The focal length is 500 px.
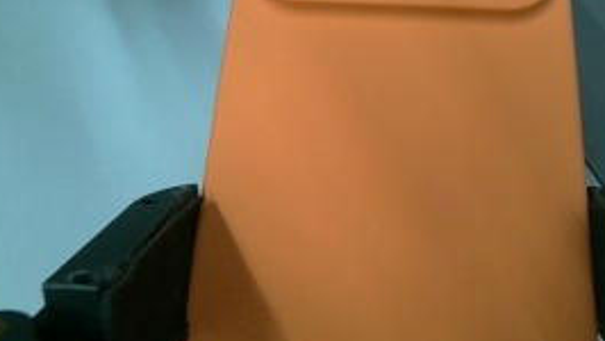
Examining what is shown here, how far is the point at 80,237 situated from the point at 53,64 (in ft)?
0.263

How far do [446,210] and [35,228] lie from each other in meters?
0.171

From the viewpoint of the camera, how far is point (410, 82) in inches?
3.39

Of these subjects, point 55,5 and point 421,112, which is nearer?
point 421,112

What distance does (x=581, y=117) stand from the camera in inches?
3.25

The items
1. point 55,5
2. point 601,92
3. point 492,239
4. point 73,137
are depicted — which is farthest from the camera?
point 55,5

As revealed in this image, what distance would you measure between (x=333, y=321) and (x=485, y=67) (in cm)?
5.1

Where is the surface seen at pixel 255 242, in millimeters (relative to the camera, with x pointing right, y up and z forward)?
(-8, -12, 82)

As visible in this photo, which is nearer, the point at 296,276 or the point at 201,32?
the point at 296,276

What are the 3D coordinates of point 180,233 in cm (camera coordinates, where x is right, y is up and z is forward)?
(-1.9, -1.0, 7.9)

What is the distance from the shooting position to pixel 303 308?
79mm

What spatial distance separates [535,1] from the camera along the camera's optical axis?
87mm

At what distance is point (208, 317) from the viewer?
8.0 centimetres

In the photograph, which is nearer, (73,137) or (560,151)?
(560,151)

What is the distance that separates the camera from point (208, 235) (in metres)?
0.083

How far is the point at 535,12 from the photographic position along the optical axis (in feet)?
0.288

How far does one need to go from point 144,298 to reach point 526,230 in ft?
0.193

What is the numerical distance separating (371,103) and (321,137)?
0.011 metres

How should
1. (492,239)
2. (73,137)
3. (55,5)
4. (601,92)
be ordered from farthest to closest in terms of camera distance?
(55,5) → (73,137) → (601,92) → (492,239)

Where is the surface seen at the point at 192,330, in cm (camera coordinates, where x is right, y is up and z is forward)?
(-1.8, -2.6, 8.0)

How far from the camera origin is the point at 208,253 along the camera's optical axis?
3.26 inches

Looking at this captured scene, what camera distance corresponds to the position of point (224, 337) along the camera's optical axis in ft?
0.259

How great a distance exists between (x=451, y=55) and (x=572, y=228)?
0.036 m
